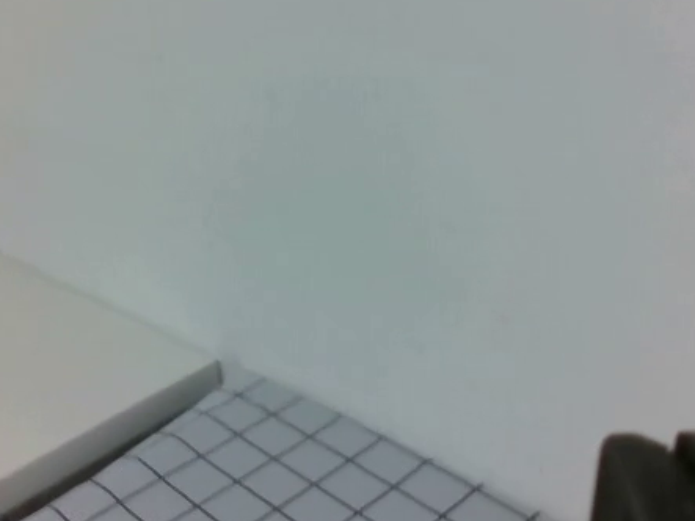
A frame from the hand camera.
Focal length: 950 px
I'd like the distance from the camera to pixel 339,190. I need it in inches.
27.5 inches.

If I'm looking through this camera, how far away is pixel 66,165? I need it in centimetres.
92.7 centimetres.

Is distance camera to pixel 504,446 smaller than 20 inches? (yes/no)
No.

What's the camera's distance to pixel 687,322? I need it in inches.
22.2 inches.

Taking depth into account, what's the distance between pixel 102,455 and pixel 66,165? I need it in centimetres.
29.8 centimetres.

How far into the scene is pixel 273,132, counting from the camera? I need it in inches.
28.5 inches.

